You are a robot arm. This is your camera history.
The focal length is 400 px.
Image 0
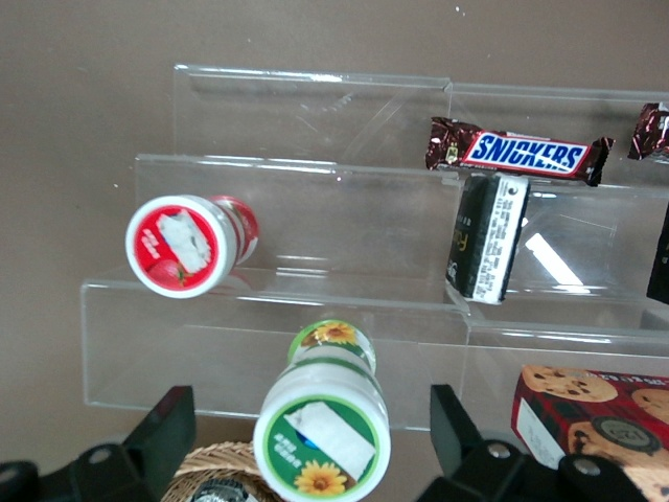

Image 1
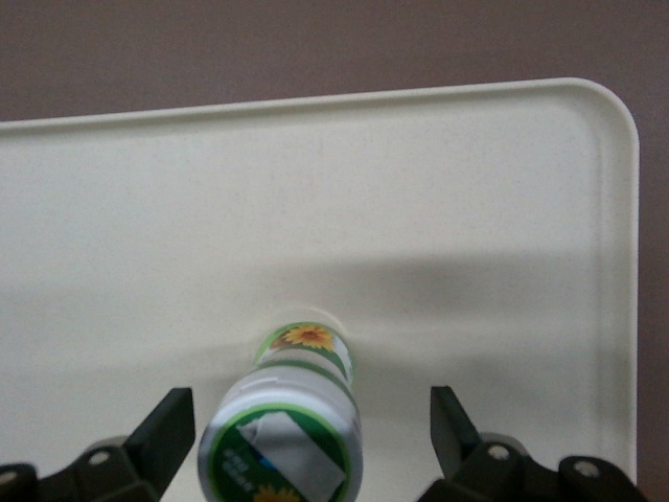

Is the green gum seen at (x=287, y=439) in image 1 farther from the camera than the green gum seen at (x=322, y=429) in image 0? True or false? false
